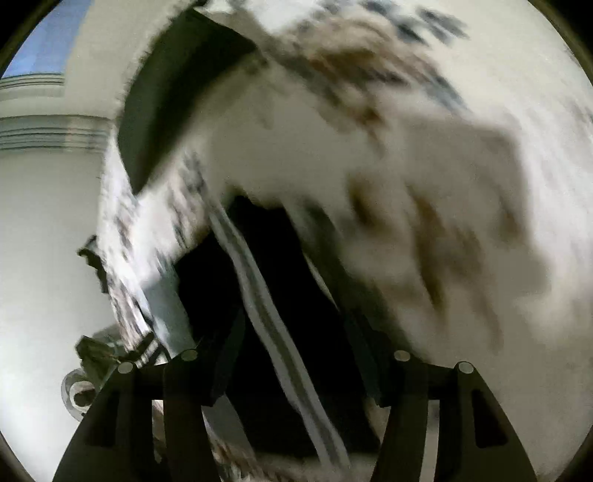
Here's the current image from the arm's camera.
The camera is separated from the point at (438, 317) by 9.8 centimeters.
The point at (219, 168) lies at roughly 18.3 centimeters from the camera.
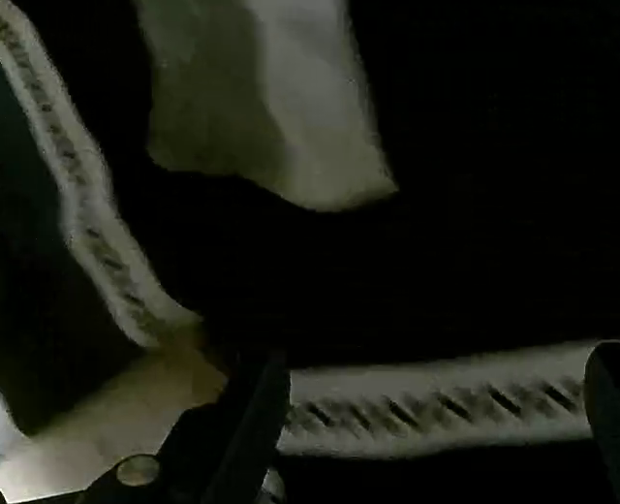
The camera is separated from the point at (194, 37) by 13.8 centimeters.
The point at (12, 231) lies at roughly 17.5 centimeters from the camera.
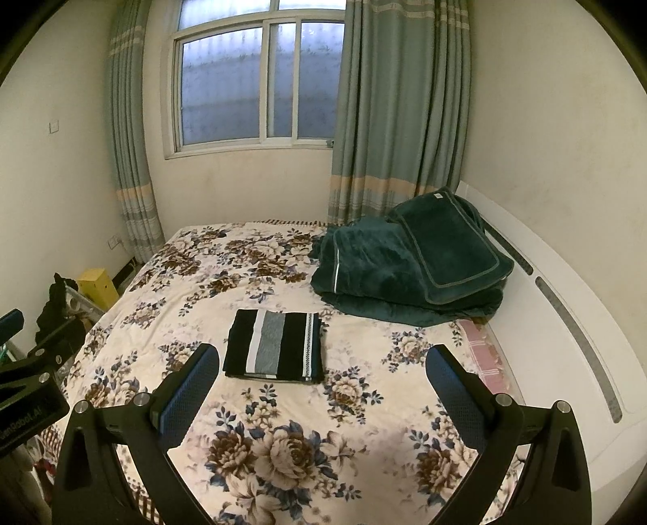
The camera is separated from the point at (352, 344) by 85.3 centimeters.
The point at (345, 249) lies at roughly 103.0 centimeters from the camera.
